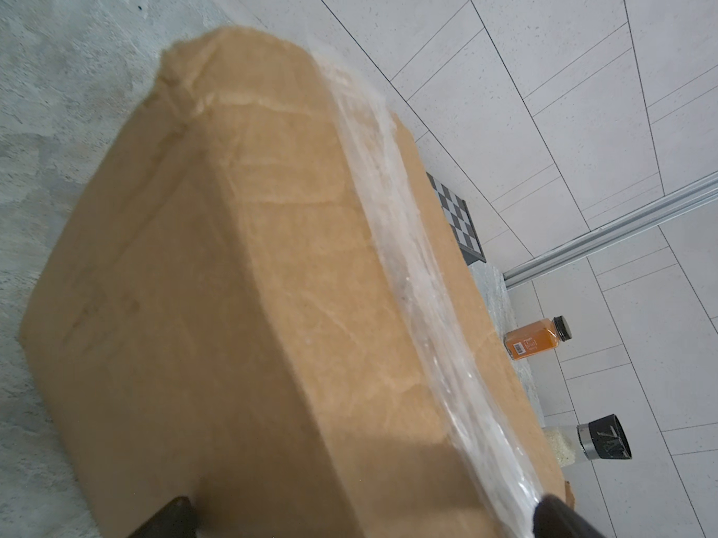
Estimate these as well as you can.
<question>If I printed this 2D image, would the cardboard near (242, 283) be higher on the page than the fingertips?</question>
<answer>Yes.</answer>
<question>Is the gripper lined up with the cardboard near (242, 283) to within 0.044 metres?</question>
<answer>No.</answer>
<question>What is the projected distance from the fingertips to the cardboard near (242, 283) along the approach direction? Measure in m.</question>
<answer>0.006 metres.</answer>
